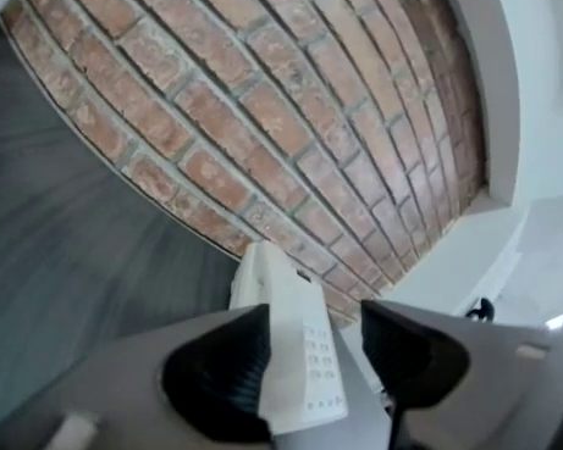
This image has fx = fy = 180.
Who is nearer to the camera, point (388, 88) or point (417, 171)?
point (388, 88)
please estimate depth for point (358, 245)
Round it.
around 0.41m
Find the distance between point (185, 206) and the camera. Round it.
around 0.27m
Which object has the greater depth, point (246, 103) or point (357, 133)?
point (357, 133)
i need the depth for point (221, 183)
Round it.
around 0.27m
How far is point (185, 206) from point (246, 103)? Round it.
around 0.18m
